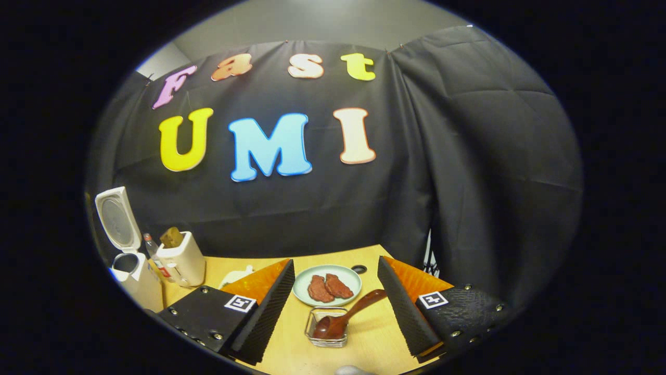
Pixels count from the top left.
### i need the depth for the spot at pixel 308,286
Give it in centimetres. Digits only.
40.7

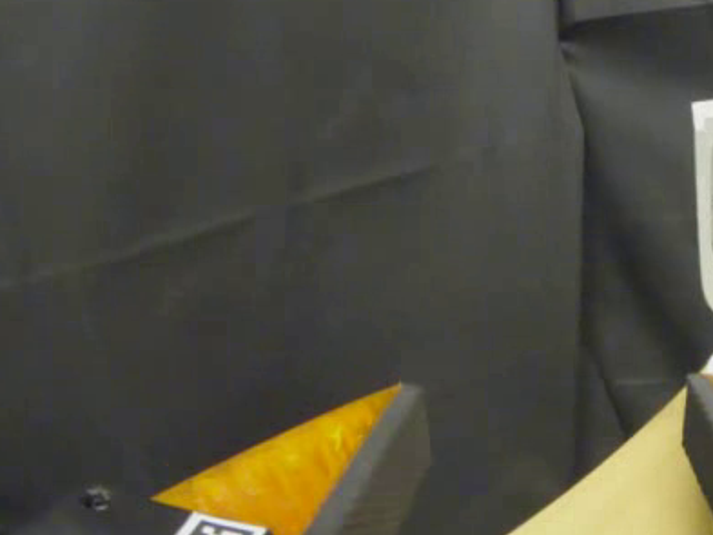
### i need the depth for the spot at pixel 476,214
Give it in centimetres. Digits only.
93.0

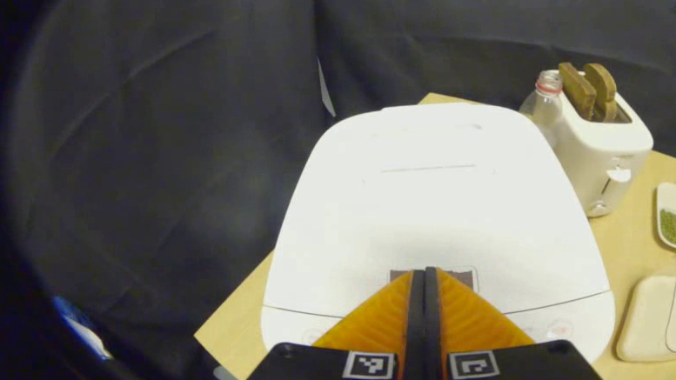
### i need the depth for the spot at pixel 573,216
Give it in centimetres. Digits only.
15.6

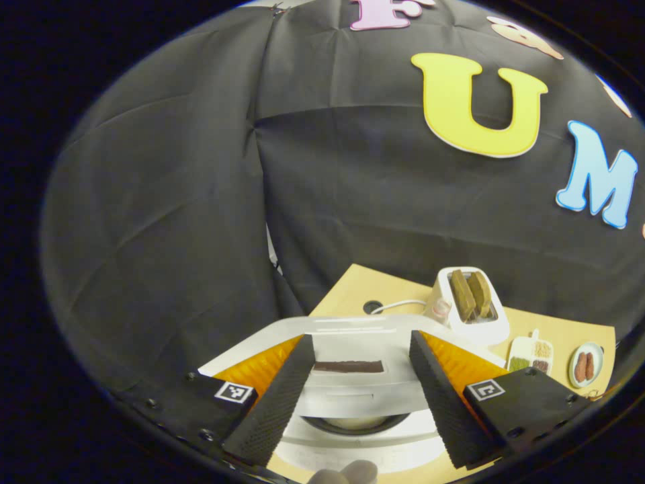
### i need the depth for the spot at pixel 491,132
Give it in centimetres. Digits only.
33.0

